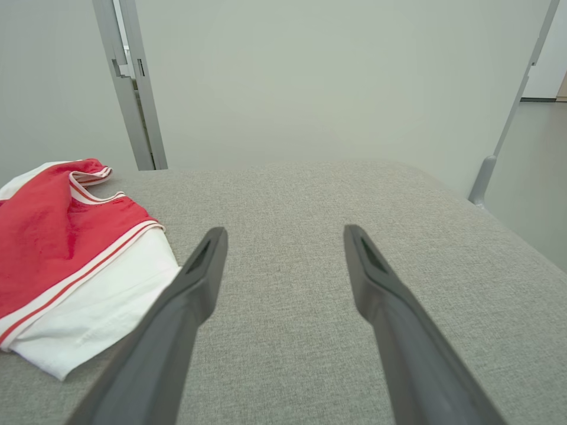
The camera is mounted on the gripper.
* **estimated depth of the spot at pixel column 328, row 350:** 20.5cm.
* **the spot at pixel column 358, row 336 vs the spot at pixel column 12, row 51 nearer:** The spot at pixel column 358, row 336.
* **straight-line distance the spot at pixel column 566, row 376 to the spot at pixel column 211, row 107:** 72.0cm.
* **relative depth the spot at pixel column 211, row 107 wrt the spot at pixel column 566, row 376:** 49.4cm.
* **depth order the spot at pixel column 163, row 183 vs the spot at pixel column 264, row 245 - farther:** The spot at pixel column 163, row 183.
* **true distance the spot at pixel column 264, row 245 to the spot at pixel column 163, row 183:** 20.2cm.
